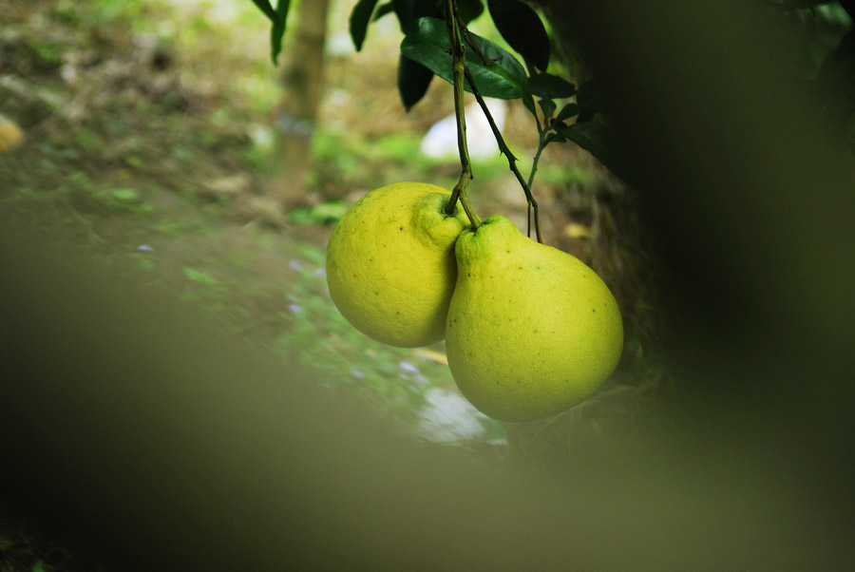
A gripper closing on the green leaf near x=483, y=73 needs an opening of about 4.6 centimeters.
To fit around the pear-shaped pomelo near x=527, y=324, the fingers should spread 13.8 centimeters.
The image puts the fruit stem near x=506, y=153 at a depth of 70.5 centimeters.
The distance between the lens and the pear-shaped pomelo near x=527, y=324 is 67.7 centimeters.
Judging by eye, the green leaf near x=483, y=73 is 77.0 centimeters from the camera.
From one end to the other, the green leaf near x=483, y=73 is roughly 11.4 centimeters.
